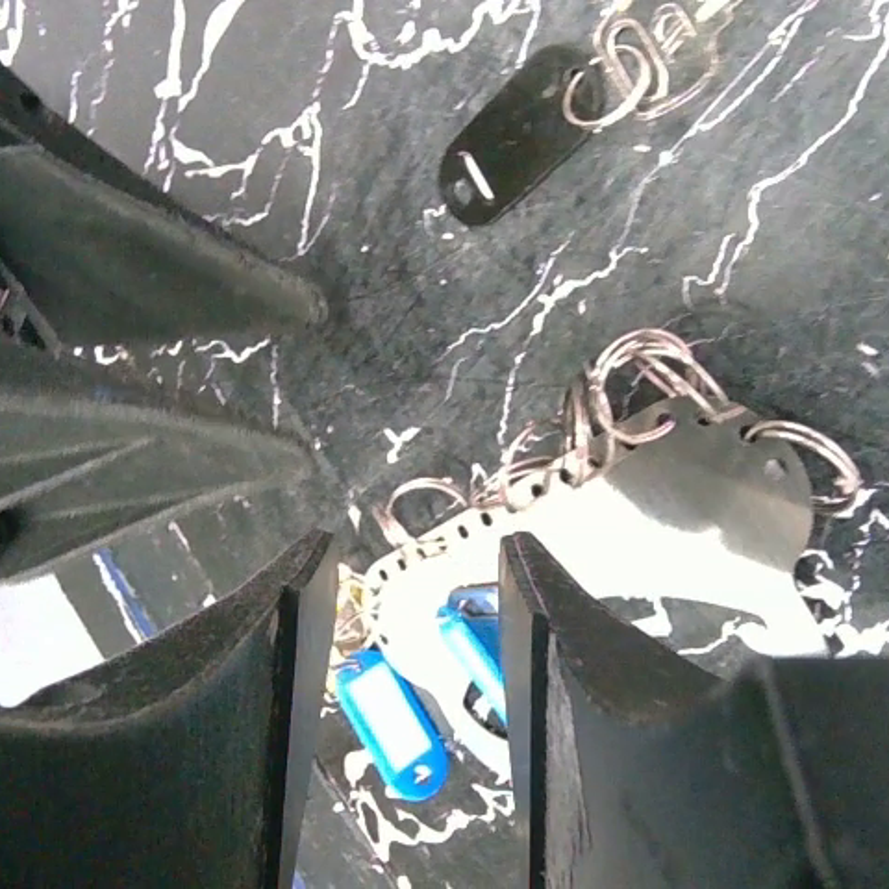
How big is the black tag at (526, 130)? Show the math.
Real size ~ 4.6 cm
Opposite edges: (450, 210), (590, 65)
Apparent size = sqrt((590 - 450)**2 + (210 - 65)**2) = 202 px
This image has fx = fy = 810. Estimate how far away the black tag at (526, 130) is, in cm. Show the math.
Distance from the camera = focal length * real size / apparent size = 810 * 4.6 / 202 = 18.4 cm
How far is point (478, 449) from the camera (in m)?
0.212
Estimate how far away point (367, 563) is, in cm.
25.3
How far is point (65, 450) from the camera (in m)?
0.166
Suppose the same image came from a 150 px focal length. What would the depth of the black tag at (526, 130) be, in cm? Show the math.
Distance from the camera = focal length * real size / apparent size = 150 * 4.6 / 202 = 3.4 cm
